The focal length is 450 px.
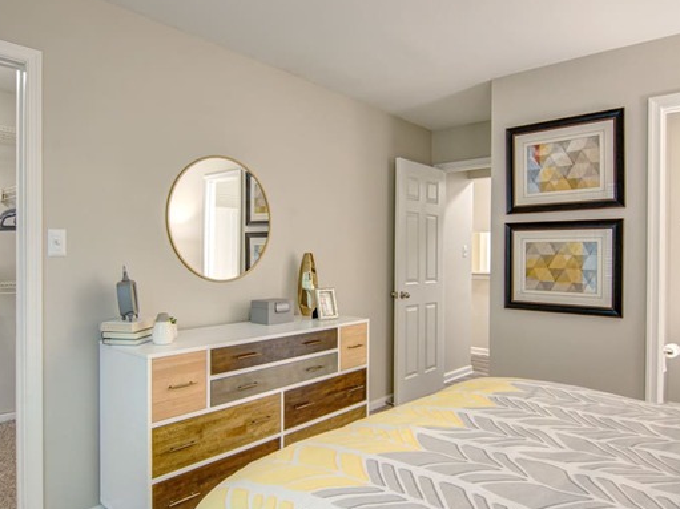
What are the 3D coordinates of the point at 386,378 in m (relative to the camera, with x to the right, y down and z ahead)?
(0.39, 1.06, 3.88)

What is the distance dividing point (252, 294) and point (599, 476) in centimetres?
211

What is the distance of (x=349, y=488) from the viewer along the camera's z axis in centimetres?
101

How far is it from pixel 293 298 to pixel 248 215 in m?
0.68

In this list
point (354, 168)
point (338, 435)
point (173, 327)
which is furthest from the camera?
point (354, 168)

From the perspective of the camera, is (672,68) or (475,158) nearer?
(672,68)

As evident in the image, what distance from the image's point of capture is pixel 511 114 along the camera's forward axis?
3.19 metres

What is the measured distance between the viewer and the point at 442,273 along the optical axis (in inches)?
172

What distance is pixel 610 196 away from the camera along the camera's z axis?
9.25 feet

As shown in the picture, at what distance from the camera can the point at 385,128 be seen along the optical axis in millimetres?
3933

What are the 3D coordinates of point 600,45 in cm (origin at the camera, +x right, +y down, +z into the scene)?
(151, -121, 274)

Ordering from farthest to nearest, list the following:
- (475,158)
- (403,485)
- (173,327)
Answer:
(475,158) > (173,327) > (403,485)

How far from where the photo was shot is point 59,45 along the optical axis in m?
1.98

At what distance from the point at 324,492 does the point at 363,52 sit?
2504mm

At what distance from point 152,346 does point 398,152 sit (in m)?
2.82

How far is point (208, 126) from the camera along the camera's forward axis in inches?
102

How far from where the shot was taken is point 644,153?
2723 millimetres

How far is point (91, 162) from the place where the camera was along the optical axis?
6.84ft

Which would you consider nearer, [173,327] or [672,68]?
[173,327]

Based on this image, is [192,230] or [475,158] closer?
[192,230]

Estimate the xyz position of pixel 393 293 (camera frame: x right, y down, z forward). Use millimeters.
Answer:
(451, 333, 3927)

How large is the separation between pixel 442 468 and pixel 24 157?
202 cm

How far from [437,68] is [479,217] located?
3185 millimetres
